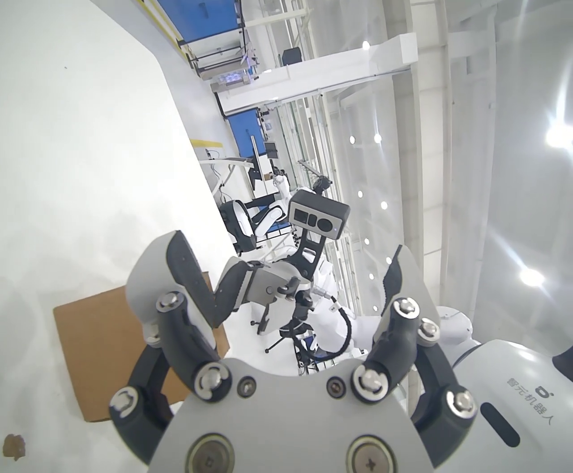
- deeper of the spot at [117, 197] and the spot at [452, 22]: the spot at [452, 22]
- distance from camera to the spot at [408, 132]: 14.2 feet
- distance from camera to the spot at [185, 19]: 8.8 feet
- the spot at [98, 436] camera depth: 0.4 feet
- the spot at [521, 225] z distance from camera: 10.1 feet
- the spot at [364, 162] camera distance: 18.5 feet
